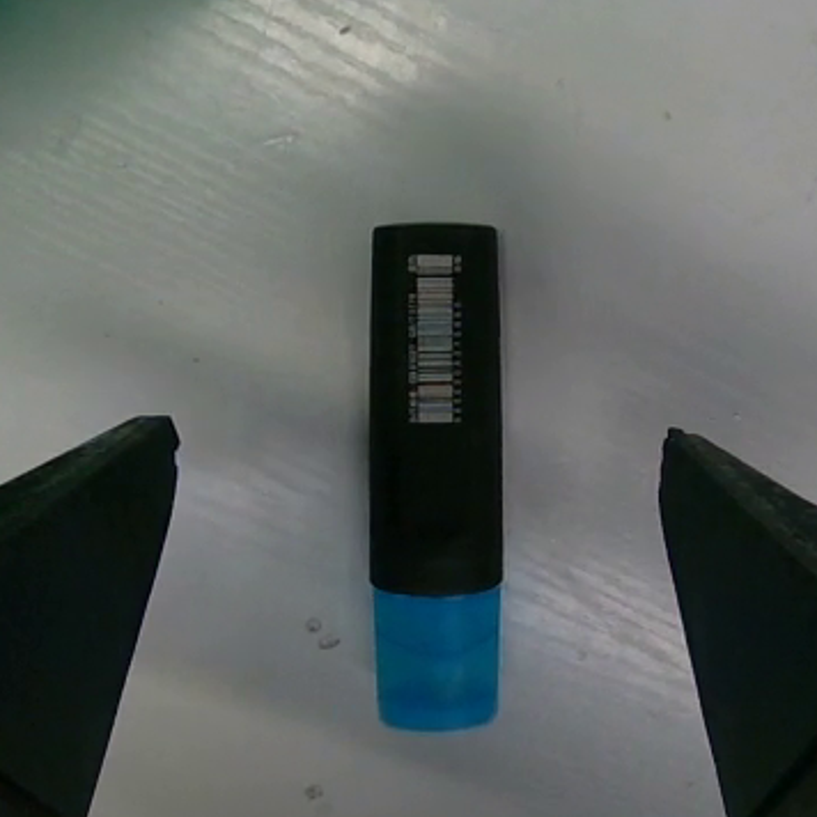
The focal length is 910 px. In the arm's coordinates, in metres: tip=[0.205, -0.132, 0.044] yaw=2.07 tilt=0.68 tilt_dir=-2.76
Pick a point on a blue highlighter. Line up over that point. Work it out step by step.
Blue highlighter: at (434, 269)
Where the gripper would land: (405, 408)
Gap right in the image ≈ 0.005 m
Gap up in the image ≈ 0.027 m
Image right, in the arm's axes = (cos(yaw), sin(yaw)) = (cos(2.07), sin(2.07)) = (-0.479, 0.878)
Image up, in the arm's axes = (-sin(yaw), cos(yaw)) = (-0.878, -0.479)
Move = gap right × image right + gap up × image up = 0.005 × (-0.479, 0.878) + 0.027 × (-0.878, -0.479) = (-0.026, -0.009) m
Goal = tip + move = (0.205, -0.132) + (-0.026, -0.009) = (0.179, -0.141) m
Distance to move = √((-0.026)² + (-0.009)²) = 0.028 m
Lined up before the move (within 0.02 m)? 0.028 ≥ 0.02, so no
